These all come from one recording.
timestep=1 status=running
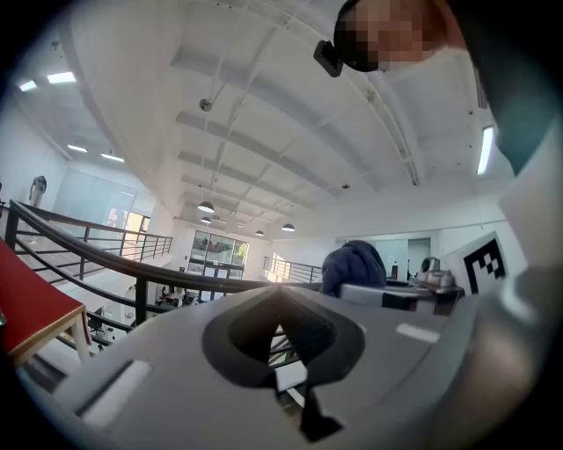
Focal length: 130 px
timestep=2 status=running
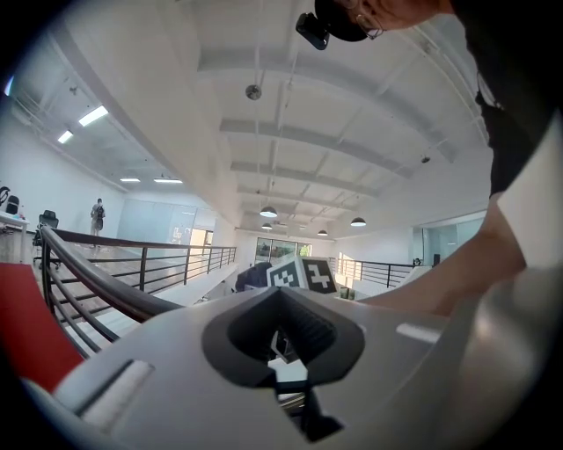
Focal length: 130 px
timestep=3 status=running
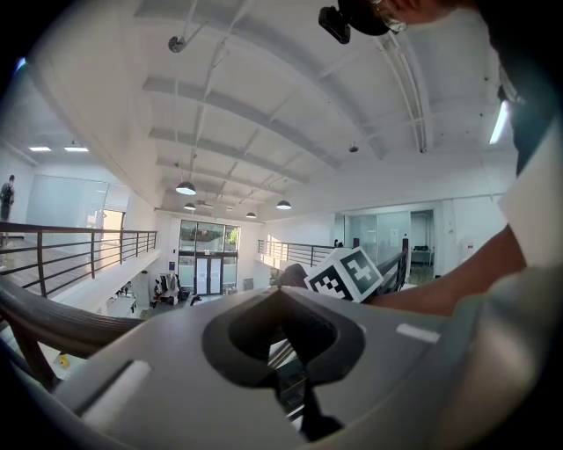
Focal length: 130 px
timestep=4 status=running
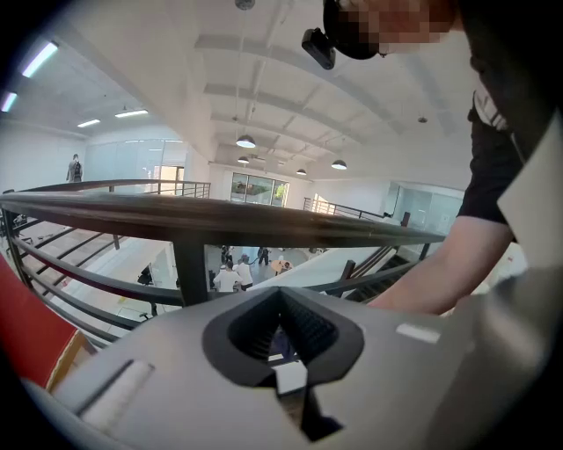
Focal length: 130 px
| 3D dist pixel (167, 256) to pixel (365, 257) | 14.0 feet |
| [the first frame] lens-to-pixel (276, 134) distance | 8.3 feet |
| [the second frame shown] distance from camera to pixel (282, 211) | 21.3 feet |
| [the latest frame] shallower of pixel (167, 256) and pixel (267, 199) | pixel (167, 256) |
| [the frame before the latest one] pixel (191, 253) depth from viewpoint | 19.7 feet |
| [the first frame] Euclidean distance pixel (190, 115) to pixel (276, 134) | 6.4 feet |
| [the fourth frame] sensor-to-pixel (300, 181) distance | 24.2 feet |
